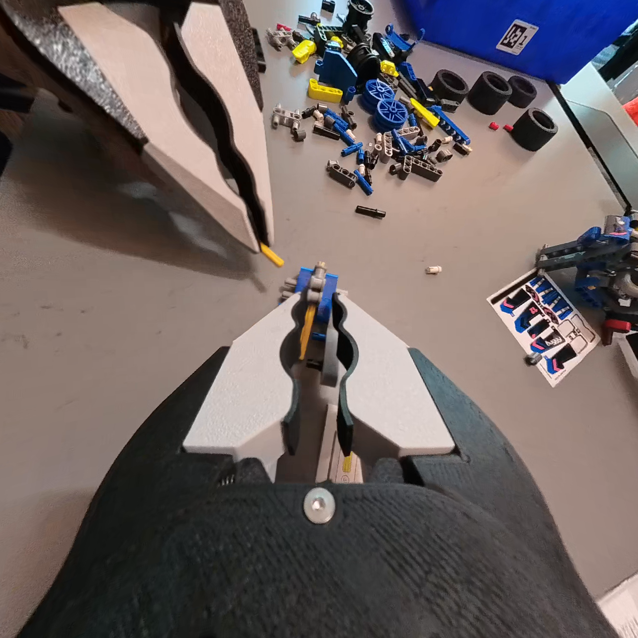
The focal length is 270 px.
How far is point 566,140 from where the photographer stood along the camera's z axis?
1.176 ft

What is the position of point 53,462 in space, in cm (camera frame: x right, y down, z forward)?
(-11.3, 6.1, 11.5)

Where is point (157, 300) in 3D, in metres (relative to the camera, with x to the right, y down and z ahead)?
(-0.091, -0.011, 0.150)

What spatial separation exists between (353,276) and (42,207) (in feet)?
0.617

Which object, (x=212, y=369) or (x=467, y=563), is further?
(x=212, y=369)

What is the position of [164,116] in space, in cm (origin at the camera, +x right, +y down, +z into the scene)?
(-6.2, -8.2, 10.8)

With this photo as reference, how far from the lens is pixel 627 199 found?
341 millimetres

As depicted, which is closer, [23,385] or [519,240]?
[23,385]

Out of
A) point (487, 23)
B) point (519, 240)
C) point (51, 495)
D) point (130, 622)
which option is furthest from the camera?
point (487, 23)

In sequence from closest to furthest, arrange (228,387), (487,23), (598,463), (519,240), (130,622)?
1. (130,622)
2. (228,387)
3. (598,463)
4. (519,240)
5. (487,23)

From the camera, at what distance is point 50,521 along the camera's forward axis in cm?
10.8

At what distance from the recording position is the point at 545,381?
19.9 centimetres

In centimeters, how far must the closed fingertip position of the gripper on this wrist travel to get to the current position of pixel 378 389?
8.4

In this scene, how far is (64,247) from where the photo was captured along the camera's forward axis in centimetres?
14.7

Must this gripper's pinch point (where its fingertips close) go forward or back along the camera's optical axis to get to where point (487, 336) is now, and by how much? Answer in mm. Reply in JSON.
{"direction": "forward", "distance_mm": 49}

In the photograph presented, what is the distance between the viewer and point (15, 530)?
0.104 metres

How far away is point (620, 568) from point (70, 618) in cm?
27.0

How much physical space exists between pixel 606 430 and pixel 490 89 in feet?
1.190

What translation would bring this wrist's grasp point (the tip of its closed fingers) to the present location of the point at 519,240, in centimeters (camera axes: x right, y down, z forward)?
(19.0, -6.0, 10.1)

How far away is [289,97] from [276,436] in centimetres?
29.1

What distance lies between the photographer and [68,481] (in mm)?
113

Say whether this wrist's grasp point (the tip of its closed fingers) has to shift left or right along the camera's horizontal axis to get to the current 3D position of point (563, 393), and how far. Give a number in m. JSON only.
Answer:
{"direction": "right", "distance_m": 0.182}

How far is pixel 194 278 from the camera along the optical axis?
0.526 ft

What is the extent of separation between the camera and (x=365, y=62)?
0.246 m

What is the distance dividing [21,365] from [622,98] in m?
2.962

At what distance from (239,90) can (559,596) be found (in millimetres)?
189
